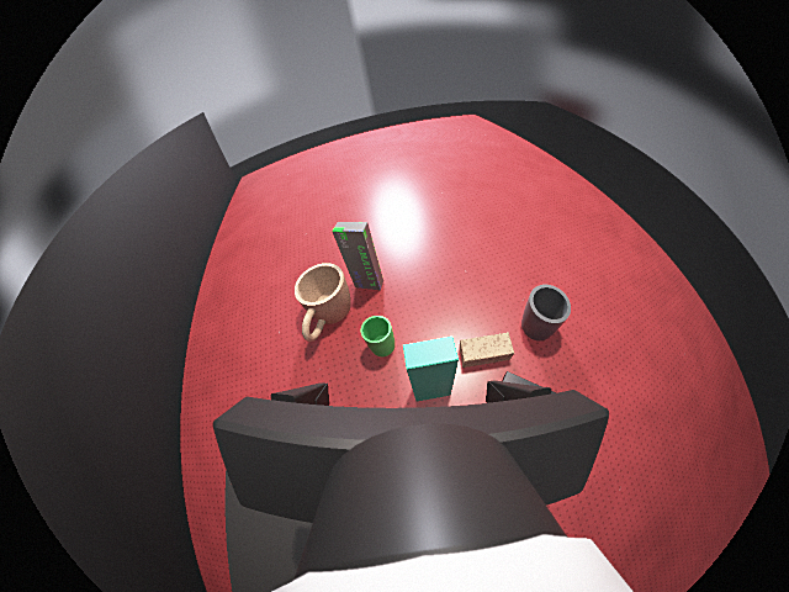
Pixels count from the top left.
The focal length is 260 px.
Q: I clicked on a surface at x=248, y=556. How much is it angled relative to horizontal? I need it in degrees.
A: 0°
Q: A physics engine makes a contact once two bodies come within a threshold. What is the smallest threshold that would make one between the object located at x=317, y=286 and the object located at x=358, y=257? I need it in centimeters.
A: 1 centimeter
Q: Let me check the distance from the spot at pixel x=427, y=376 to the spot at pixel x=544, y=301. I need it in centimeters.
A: 20 centimeters
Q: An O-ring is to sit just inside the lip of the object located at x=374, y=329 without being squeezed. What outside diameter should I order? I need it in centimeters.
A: 3 centimeters
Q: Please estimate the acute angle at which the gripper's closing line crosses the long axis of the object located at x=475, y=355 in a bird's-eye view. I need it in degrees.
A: 3°
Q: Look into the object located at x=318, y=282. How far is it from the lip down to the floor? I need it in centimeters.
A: 5 centimeters
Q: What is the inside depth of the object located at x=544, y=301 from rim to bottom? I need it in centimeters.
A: 5 centimeters
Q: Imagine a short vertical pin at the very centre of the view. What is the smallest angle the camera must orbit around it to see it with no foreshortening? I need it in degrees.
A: 53°
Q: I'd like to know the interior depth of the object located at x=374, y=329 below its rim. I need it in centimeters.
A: 4 centimeters
